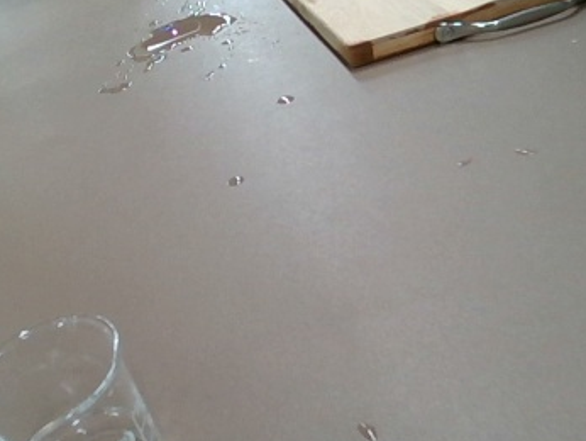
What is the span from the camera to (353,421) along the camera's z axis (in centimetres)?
21.9

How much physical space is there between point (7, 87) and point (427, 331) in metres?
0.531

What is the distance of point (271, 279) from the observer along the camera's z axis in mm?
291

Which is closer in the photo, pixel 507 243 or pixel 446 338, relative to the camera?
pixel 446 338

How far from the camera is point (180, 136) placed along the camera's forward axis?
0.439m

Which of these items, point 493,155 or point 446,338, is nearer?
point 446,338

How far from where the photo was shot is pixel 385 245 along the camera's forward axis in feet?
0.971

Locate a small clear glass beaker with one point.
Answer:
[71,431]

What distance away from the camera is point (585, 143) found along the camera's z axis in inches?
13.05

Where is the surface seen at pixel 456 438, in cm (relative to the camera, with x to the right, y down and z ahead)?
(5.0, 6.8, 20.7)

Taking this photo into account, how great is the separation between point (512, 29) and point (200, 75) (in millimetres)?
231

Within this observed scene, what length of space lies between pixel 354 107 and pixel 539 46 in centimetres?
12.3

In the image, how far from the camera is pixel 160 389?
0.247 metres

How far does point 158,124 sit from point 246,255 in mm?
191

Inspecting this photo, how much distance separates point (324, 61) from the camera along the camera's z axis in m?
0.492

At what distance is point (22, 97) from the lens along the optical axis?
1.934 ft

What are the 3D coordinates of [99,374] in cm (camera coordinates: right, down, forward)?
(-7.0, 5.6, 23.0)

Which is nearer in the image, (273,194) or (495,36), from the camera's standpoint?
(273,194)
